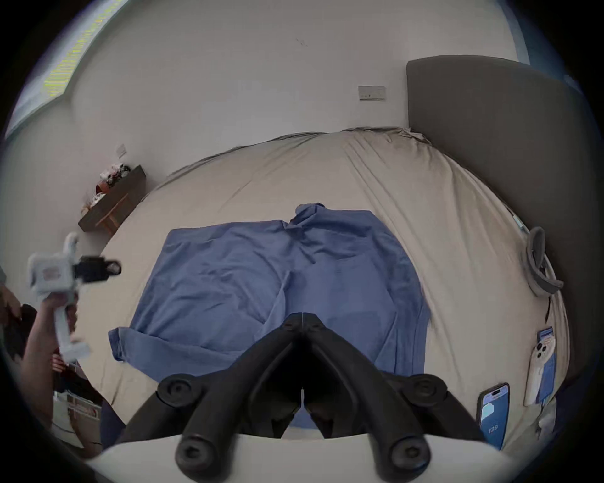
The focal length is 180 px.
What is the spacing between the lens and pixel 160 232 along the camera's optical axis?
21.62 inches

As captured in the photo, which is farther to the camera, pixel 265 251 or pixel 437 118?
pixel 437 118

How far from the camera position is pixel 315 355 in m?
0.075

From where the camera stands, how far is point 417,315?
227 mm

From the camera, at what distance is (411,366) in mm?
178

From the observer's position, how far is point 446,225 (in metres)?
0.331

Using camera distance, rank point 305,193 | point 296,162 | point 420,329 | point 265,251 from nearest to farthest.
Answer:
point 420,329, point 265,251, point 305,193, point 296,162

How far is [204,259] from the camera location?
1.312 ft

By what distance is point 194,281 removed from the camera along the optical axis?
1.165ft

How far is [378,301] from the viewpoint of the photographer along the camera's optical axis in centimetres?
25.7

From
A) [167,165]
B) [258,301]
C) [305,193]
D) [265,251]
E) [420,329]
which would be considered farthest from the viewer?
[167,165]

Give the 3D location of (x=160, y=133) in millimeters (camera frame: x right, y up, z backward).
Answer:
(-1121, 866, -952)

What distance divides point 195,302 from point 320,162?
2.066ft

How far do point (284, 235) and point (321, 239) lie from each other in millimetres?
85

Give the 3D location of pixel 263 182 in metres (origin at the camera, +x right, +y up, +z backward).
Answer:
(-0.142, 0.219, -0.622)

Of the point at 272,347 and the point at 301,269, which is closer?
the point at 272,347

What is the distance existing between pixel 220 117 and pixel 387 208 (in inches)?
47.61

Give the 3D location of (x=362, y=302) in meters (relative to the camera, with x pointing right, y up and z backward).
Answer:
(0.095, -0.095, -0.262)

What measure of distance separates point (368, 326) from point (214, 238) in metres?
0.417

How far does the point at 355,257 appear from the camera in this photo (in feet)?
1.061

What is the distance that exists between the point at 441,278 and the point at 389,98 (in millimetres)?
1176

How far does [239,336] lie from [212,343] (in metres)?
0.053

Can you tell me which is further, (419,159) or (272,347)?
(419,159)
